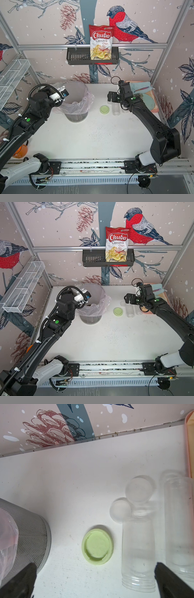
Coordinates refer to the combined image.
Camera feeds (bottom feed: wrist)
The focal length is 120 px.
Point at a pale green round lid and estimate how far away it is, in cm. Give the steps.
Location: (97, 544)
Endpoints: (81, 546), (113, 546)
Apparent size = 113 − 81 = 32 px
Real size ≈ 8.1 cm
Distance from the camera = focal length × real size ÷ apparent size = 120 × 8.1 ÷ 32 = 30.4 cm
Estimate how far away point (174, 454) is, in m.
0.32
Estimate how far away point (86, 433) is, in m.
0.46
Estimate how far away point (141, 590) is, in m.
0.25
